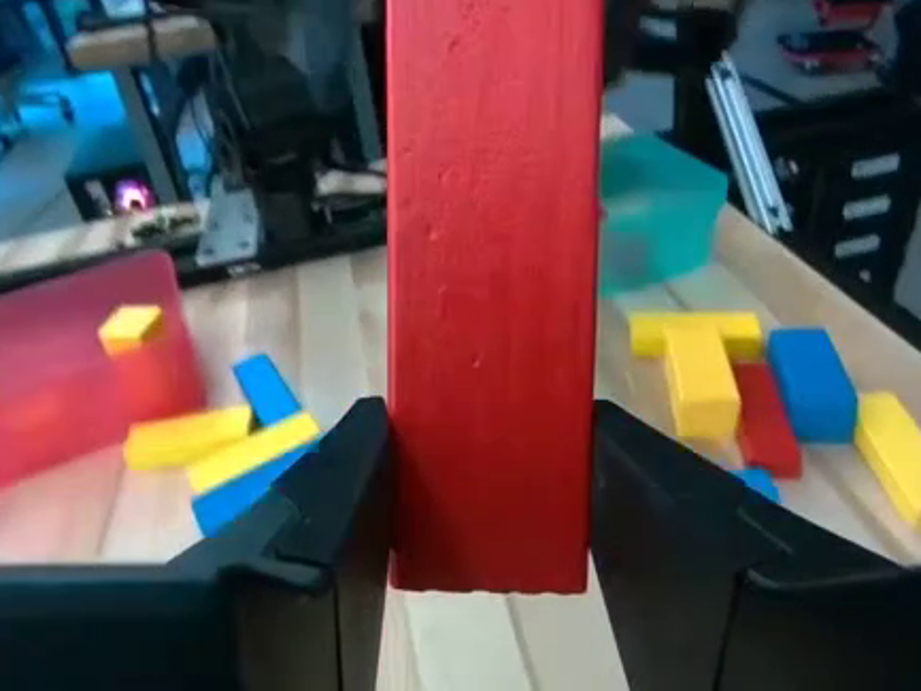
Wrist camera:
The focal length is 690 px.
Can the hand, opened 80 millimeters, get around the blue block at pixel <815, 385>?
Yep
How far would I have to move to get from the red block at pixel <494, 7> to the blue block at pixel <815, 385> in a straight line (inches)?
13.0 inches
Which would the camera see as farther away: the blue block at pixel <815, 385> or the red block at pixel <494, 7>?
The blue block
